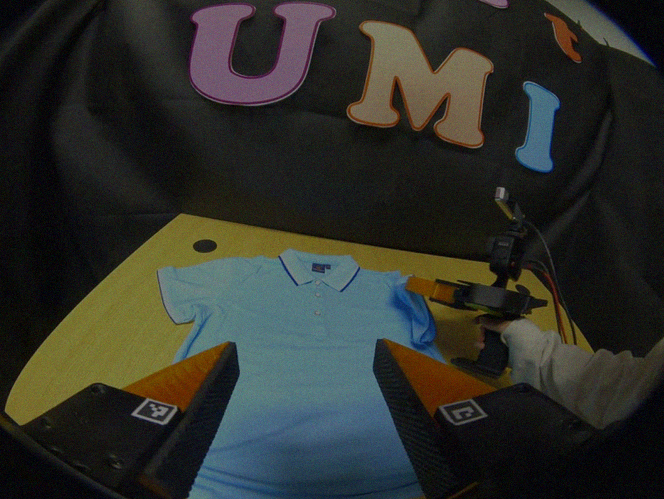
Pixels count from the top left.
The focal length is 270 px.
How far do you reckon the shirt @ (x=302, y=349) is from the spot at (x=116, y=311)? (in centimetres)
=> 29.5 cm
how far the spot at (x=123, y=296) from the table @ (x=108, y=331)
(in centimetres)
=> 8.5 cm
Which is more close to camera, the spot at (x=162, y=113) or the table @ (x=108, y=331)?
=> the table @ (x=108, y=331)
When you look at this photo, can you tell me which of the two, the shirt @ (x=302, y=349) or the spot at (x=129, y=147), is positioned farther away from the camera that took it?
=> the spot at (x=129, y=147)
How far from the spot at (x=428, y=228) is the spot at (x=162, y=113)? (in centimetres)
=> 70.9 cm
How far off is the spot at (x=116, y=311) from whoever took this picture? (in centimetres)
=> 30.6 cm
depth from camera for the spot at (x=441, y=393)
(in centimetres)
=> 9.4 cm
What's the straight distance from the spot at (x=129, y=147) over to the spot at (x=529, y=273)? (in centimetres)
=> 118.9 cm
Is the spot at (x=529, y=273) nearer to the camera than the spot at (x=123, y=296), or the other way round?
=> the spot at (x=123, y=296)
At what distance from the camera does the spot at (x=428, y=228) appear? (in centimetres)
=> 62.7 cm
